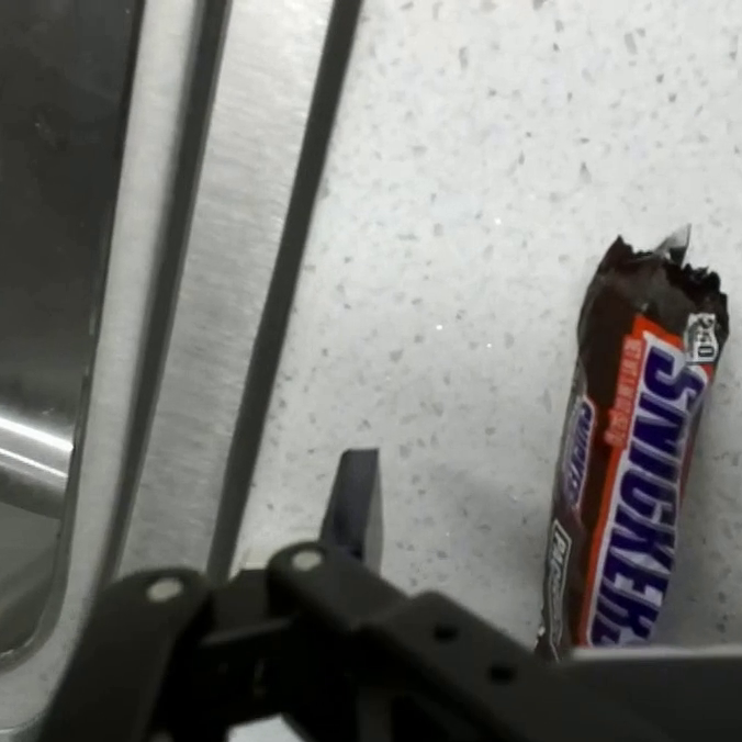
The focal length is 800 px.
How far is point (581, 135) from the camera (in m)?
0.19
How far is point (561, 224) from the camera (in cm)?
19.3
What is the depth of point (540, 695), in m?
0.08
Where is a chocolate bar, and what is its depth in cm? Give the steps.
Position in the image: (651, 330)
Edge pixels: (563, 434), (690, 453)
Apparent size = sqrt((690 - 563)^2 + (453 - 434)^2) = 128 px
True size: about 2.9 cm
Depth = focal length * true size / apparent size = 800 * 2.9 / 128 = 18.1 cm
